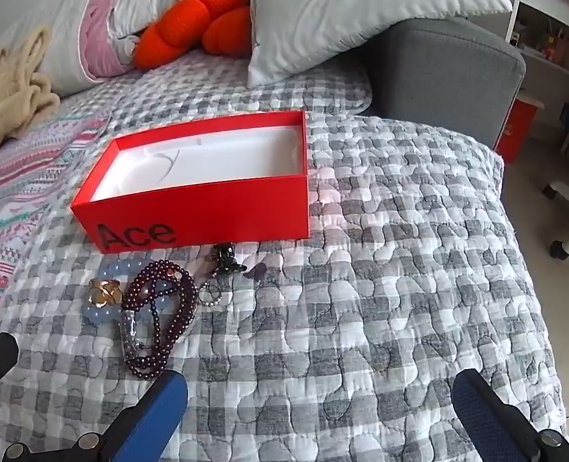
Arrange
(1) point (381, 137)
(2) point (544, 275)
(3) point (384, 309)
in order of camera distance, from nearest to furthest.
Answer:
(3) point (384, 309)
(1) point (381, 137)
(2) point (544, 275)

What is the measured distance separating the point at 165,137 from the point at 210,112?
0.195m

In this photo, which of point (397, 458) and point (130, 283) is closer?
point (397, 458)

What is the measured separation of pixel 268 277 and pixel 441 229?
0.141 meters

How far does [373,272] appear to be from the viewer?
0.205m

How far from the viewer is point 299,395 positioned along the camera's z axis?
152 mm

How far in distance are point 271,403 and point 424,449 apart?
0.088 m

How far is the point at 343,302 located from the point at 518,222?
2.884ft

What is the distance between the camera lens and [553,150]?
43.89 inches

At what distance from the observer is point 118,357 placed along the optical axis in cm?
17.6

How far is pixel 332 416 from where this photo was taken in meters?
0.143

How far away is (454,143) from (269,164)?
22.7 centimetres

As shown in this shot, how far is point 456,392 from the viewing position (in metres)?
0.089

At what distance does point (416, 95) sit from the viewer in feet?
1.187

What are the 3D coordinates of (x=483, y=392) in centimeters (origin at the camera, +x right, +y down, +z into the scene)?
(6.1, 4.8, 7.3)

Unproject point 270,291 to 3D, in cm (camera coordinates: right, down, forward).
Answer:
(-0.9, 3.9, 20.1)

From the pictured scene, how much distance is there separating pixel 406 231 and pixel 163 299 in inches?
7.26

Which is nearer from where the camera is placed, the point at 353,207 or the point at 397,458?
the point at 397,458

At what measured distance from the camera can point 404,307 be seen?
7.33 inches

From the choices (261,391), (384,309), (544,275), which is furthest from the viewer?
(544,275)

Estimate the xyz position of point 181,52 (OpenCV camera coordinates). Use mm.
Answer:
(-274, -467, 690)

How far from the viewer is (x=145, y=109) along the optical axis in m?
0.471

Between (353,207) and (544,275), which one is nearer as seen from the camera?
(353,207)
